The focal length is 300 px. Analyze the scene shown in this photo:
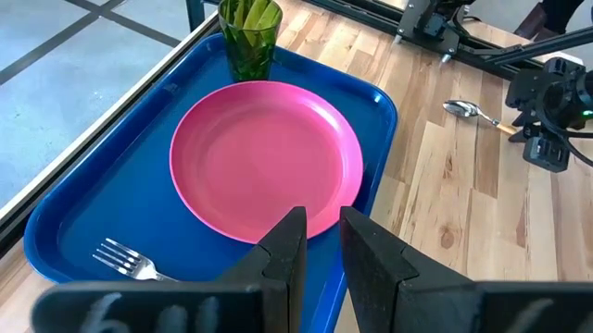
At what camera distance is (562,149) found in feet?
1.38

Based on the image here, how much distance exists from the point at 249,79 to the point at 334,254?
0.30 meters

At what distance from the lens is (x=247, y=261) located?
6.7 centimetres

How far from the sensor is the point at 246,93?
0.45m

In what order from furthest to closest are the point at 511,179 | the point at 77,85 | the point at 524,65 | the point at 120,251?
the point at 77,85
the point at 524,65
the point at 511,179
the point at 120,251

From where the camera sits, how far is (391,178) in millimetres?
450

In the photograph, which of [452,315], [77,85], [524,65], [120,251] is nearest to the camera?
[452,315]

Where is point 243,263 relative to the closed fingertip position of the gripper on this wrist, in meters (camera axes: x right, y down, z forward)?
(-0.022, 0.002, -0.044)

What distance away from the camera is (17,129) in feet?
4.29

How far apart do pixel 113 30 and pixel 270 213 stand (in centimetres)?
187.3

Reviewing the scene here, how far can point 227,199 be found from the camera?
0.38 m

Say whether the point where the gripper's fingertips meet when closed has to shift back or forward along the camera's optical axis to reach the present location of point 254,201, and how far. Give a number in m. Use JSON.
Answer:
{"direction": "forward", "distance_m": 0.276}

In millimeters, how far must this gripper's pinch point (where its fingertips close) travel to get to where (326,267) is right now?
278

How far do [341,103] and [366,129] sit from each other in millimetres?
66

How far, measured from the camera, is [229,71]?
502 mm

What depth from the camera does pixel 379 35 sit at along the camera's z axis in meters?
0.63

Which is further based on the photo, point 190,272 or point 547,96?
point 547,96

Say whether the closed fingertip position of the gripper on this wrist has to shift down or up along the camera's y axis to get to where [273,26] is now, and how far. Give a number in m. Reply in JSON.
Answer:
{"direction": "up", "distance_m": 0.218}

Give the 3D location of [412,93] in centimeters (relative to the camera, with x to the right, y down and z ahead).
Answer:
(21.2, -13.9, 55.4)

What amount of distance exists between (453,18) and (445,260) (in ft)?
1.58

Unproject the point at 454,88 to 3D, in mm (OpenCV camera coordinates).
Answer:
(303, -157, 579)

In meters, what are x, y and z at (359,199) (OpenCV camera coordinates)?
(0.084, 0.042, 0.417)

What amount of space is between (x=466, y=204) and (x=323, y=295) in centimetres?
26.1

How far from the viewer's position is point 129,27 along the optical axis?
1729mm

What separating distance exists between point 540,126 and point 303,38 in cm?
42.5

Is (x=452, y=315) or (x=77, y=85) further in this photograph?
(x=77, y=85)

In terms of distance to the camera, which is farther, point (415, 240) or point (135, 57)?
point (135, 57)
